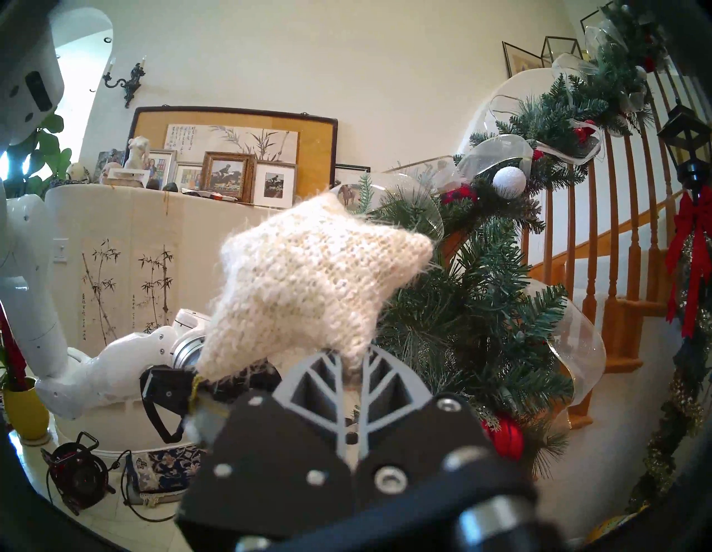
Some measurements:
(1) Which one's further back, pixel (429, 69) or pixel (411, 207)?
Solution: pixel (429, 69)
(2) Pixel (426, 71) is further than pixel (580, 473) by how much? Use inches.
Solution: 50.1
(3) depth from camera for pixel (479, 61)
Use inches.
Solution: 80.3
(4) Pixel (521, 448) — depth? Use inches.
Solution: 10.7
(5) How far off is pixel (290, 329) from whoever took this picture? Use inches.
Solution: 4.7
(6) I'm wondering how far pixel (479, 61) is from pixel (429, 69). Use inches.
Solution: 20.9
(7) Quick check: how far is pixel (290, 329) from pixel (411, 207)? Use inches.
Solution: 14.2
